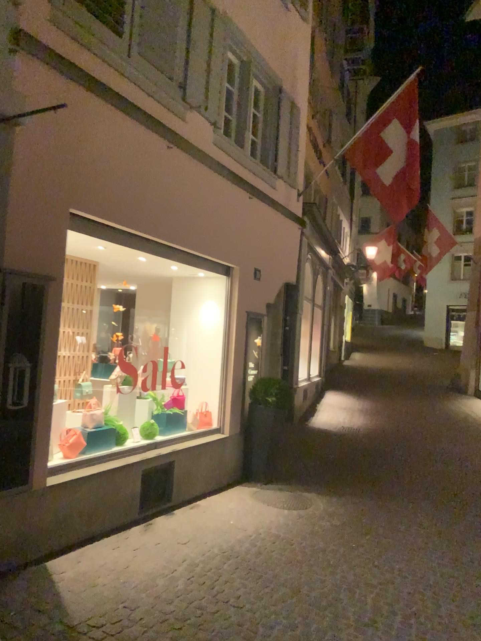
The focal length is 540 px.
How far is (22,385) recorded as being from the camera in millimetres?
3768

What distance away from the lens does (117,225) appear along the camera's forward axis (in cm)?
463

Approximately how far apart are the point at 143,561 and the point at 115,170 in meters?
3.21

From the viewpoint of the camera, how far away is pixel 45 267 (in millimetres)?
3934

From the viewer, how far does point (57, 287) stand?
13.2ft

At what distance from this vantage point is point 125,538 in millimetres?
4527

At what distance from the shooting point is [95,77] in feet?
14.4

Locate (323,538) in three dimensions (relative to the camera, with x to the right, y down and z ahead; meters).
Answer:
(0.78, 2.10, 4.99)

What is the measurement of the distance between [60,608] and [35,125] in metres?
3.25

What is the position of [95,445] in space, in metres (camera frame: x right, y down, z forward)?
(-1.34, 1.23, 4.96)

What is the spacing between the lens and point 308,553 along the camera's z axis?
4.66m

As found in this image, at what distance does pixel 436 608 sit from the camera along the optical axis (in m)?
4.09

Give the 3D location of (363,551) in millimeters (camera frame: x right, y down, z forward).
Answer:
(1122, 2153, 4852)

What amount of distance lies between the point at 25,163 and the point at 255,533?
370cm

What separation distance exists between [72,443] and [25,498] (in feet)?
3.04

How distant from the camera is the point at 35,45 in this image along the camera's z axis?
378 cm

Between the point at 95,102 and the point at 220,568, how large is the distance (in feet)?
12.8
